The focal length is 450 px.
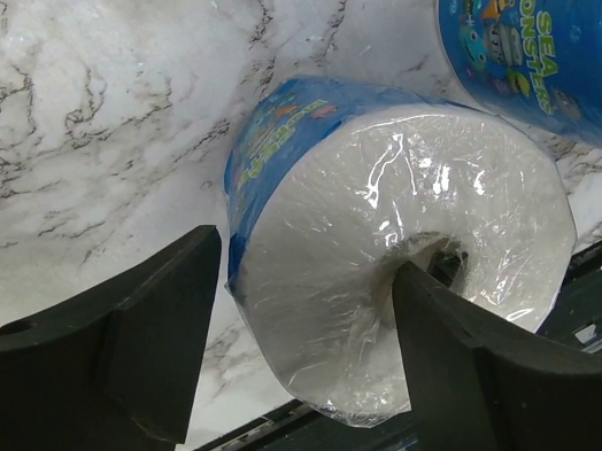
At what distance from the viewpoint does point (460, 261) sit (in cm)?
14.0

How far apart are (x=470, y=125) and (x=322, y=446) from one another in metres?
0.261

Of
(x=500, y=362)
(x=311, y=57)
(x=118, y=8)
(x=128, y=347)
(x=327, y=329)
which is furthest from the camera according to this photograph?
(x=311, y=57)

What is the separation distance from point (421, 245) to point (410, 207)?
0.044 feet

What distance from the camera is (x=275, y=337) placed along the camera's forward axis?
0.137 meters

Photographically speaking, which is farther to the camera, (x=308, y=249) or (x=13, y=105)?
(x=13, y=105)

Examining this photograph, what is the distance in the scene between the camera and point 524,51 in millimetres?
156

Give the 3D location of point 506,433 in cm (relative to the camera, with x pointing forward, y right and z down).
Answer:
(6.1, 2.8, 2.9)

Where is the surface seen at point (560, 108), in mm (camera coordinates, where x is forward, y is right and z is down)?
(158, 94, -43)

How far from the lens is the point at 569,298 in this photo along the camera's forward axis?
11.93 inches

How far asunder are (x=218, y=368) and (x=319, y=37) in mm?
189

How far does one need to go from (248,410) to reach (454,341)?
0.231m

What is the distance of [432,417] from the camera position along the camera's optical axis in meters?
0.096

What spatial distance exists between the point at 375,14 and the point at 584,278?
229 mm

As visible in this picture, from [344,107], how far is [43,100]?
0.135 meters

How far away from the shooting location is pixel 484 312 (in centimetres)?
9.5

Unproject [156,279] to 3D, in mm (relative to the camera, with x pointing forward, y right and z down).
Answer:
(108, -34, 13)

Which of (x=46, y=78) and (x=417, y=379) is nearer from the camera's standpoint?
(x=417, y=379)

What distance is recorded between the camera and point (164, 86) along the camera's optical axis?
198 millimetres

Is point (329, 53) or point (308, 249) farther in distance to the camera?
point (329, 53)

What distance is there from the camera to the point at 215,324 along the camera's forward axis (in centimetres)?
25.2

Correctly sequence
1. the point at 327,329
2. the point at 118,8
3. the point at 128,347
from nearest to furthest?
the point at 128,347
the point at 327,329
the point at 118,8

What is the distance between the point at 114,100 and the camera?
19.6 cm
